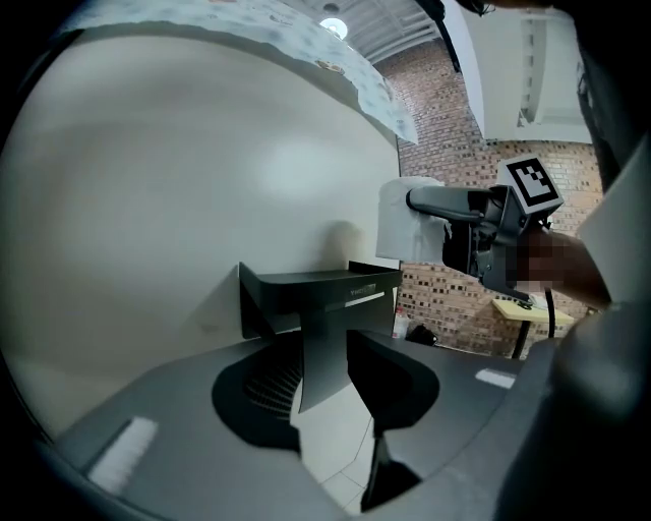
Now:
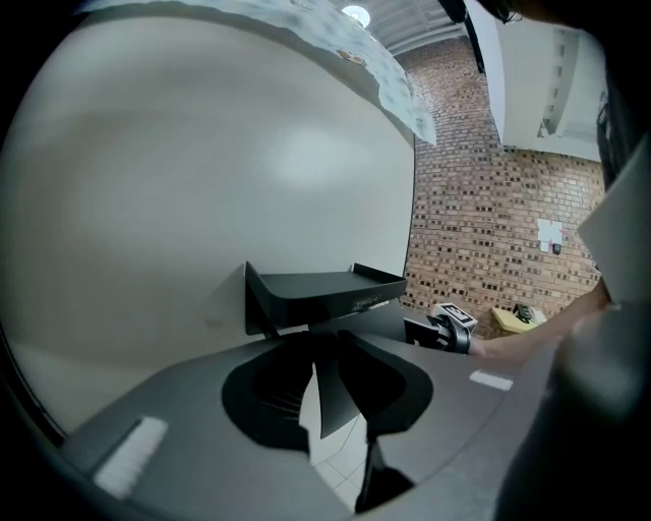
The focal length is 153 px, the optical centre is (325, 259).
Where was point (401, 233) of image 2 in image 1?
hidden
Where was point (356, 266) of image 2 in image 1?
[350, 263]
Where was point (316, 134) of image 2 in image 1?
[301, 142]
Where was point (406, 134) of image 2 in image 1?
[388, 136]
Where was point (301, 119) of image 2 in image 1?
[285, 128]
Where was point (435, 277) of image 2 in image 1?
[433, 276]
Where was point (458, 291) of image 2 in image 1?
[456, 287]
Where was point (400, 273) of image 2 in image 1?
[395, 267]
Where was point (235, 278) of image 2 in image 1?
[229, 281]
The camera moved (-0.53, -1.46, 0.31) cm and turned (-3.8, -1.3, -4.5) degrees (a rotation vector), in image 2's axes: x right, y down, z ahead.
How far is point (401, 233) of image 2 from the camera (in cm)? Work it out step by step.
Match in image 1: hidden, so can't triangulate
Estimated depth ~ 36.3 cm
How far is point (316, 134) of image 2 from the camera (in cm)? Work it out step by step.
Match in image 1: (301, 142)
Lens distortion: too large to triangulate
Estimated depth ~ 18.6 cm
